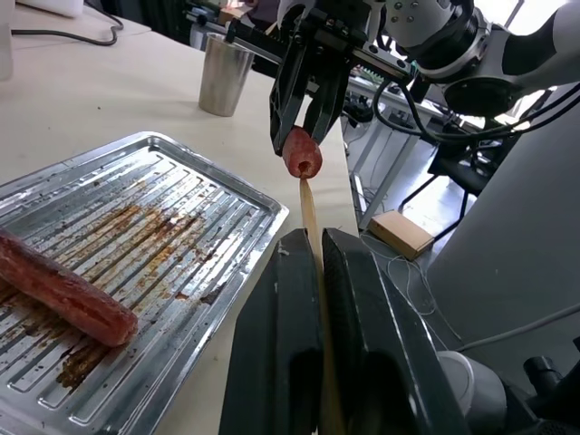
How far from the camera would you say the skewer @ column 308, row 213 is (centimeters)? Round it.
12
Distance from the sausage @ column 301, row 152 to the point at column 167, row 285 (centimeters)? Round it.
11
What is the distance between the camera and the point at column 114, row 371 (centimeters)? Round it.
15
